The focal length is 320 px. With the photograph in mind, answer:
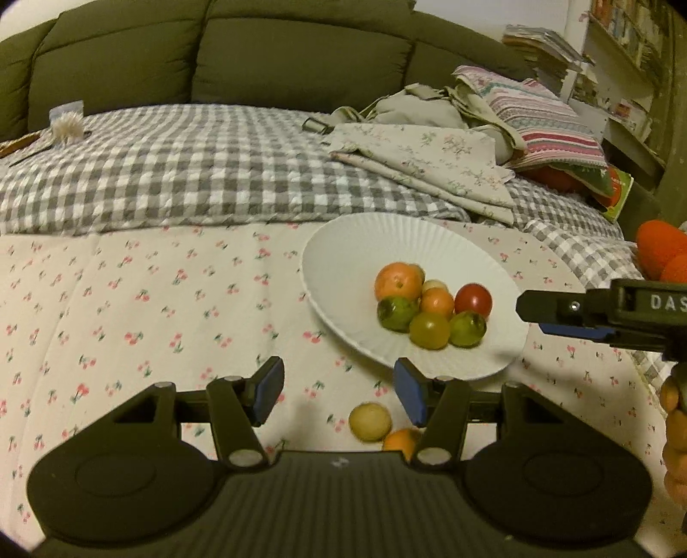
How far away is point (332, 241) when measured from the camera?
30.3 cm

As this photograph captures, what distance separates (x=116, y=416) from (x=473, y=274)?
1.073 feet

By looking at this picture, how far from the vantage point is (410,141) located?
1.768 feet

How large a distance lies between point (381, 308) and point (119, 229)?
0.31 metres

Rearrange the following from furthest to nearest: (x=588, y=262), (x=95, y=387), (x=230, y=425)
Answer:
1. (x=588, y=262)
2. (x=95, y=387)
3. (x=230, y=425)

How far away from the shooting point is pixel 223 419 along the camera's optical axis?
75 millimetres

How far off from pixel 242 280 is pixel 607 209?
885 mm

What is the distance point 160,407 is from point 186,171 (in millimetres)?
342

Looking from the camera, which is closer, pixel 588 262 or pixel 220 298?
pixel 220 298

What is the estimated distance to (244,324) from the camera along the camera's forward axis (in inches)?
9.89

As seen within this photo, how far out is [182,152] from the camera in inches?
13.90

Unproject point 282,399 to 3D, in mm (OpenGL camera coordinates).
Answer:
(-39, -77, -210)

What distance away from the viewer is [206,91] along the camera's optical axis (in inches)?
26.68

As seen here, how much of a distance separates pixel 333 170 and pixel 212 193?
0.16 metres

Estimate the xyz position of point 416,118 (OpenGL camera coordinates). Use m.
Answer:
(0.162, 0.360, -0.597)

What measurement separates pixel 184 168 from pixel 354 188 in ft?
0.72

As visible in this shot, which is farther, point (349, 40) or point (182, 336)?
point (349, 40)

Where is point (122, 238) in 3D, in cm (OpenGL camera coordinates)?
(-25.2, 5.8, -30.6)

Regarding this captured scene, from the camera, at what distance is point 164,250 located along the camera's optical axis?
0.999ft

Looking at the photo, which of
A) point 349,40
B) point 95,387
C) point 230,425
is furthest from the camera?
point 349,40

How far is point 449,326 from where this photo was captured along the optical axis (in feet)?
0.78

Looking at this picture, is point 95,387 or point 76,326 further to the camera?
point 76,326

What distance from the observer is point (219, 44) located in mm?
627
